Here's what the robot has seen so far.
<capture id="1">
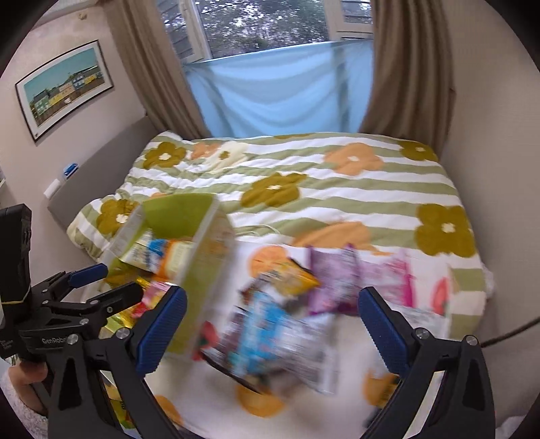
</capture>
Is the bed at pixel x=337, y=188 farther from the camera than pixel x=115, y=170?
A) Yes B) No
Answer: B) No
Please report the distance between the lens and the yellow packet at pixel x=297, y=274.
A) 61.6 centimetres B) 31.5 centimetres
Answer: B) 31.5 centimetres
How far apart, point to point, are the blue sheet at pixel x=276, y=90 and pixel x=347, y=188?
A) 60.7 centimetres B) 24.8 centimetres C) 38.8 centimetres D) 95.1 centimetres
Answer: D) 95.1 centimetres
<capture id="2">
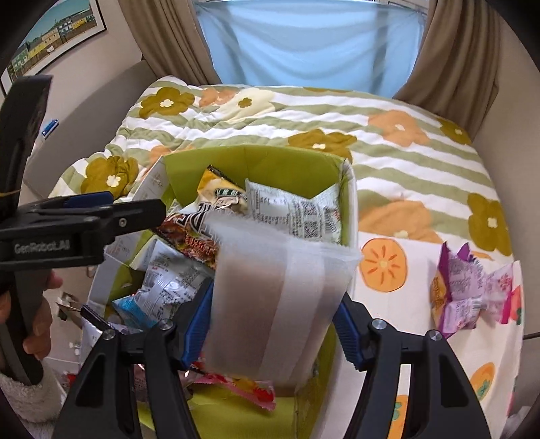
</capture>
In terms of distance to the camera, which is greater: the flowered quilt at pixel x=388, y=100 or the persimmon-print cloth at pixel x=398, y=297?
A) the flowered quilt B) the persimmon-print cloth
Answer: A) the flowered quilt
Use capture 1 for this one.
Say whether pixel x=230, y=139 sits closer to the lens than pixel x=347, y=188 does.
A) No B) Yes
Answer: A) No
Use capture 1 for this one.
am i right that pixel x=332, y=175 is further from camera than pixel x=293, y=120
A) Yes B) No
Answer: B) No
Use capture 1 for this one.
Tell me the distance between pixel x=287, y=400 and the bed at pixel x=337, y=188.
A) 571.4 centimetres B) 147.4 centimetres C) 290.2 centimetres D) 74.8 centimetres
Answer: D) 74.8 centimetres
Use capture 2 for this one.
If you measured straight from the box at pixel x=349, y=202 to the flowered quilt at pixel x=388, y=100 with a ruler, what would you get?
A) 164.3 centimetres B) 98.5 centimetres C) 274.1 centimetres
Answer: B) 98.5 centimetres
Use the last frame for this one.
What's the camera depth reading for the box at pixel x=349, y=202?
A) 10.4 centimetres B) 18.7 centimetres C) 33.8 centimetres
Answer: B) 18.7 centimetres
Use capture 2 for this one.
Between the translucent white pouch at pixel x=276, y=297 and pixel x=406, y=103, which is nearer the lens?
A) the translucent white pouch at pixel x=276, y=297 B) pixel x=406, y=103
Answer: A) the translucent white pouch at pixel x=276, y=297
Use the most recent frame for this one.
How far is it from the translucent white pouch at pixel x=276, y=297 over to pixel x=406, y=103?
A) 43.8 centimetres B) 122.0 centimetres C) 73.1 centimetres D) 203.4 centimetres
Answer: B) 122.0 centimetres
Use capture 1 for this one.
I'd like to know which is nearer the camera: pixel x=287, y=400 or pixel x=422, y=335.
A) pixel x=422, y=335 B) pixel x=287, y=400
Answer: A) pixel x=422, y=335
